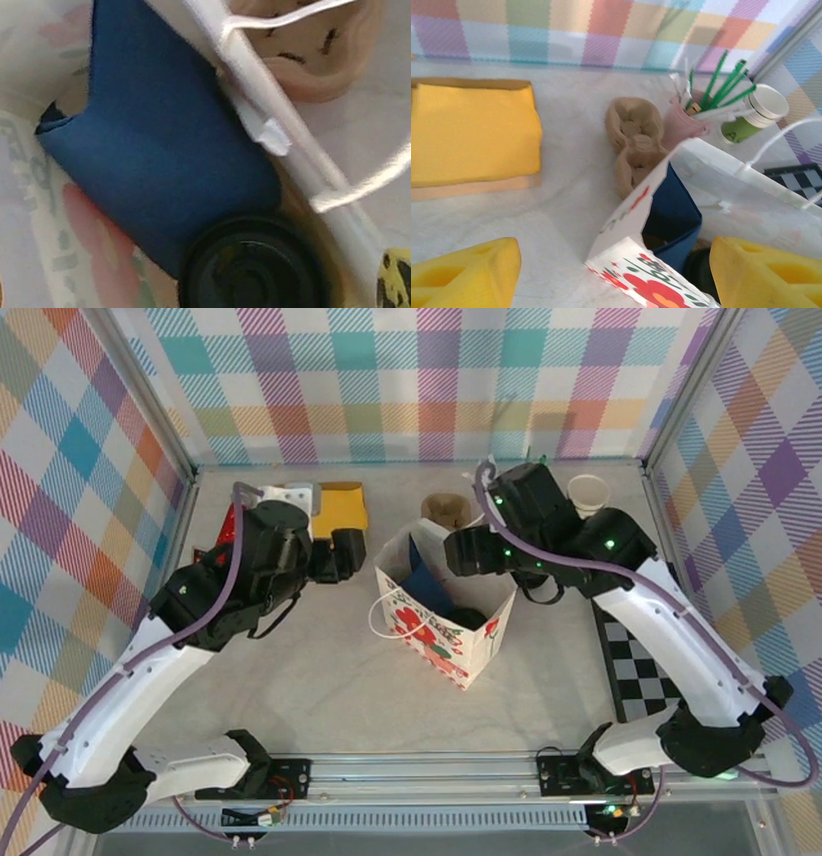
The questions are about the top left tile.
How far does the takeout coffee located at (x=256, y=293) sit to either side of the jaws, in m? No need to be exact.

right by 0.04 m

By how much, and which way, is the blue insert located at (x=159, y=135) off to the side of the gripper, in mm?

left by 12 mm

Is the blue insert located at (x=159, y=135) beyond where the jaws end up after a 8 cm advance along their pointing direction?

yes

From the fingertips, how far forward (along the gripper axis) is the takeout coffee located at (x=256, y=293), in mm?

135 mm

